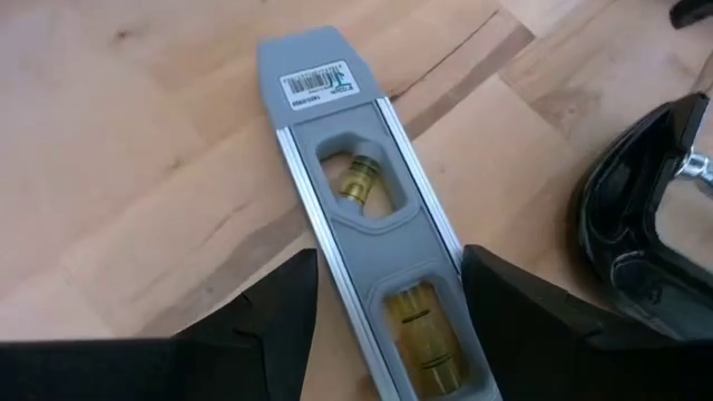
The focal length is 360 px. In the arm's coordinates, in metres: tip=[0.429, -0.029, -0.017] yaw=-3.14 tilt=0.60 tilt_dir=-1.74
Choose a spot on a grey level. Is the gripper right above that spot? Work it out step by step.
Grey level: at (362, 212)
Where the gripper would land: (392, 267)
Gap right in the picture ~ -0.011 m
Gap up in the picture ~ 0.013 m
Picture right, in the arm's axes = (cos(yaw), sin(yaw)) = (cos(-3.14), sin(-3.14)) = (-1.000, -0.002)
Picture up, in the arm's axes = (-sin(yaw), cos(yaw)) = (0.002, -1.000)
Move = gap right * picture right + gap up * picture up = -0.011 * (-1.000, -0.002) + 0.013 * (0.002, -1.000) = (0.011, -0.013) m
Target = tip + move = (0.429, -0.029) + (0.011, -0.013) = (0.440, -0.042) m
Length of the move = sqrt(0.011**2 + (-0.013)**2) = 0.017 m
Lined up (within 0.02 m)? 0.017 < 0.02, so yes
